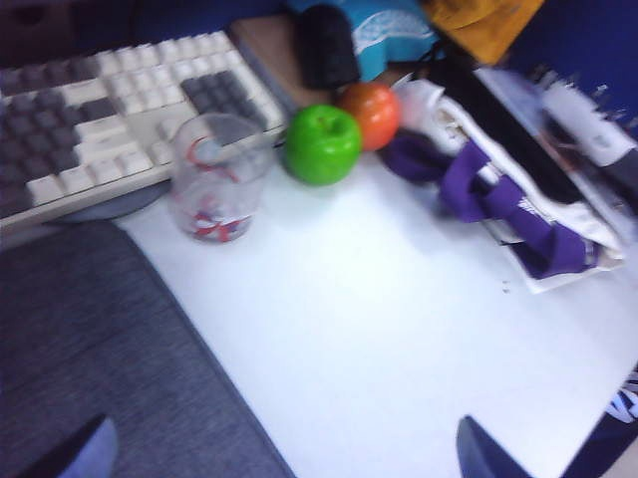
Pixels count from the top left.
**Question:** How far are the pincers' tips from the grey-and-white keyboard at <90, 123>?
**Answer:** Something like 367 mm.

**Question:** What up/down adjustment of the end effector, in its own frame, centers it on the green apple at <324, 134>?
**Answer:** Move the gripper 44 mm down.

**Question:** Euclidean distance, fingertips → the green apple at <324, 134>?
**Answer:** That's about 371 mm.

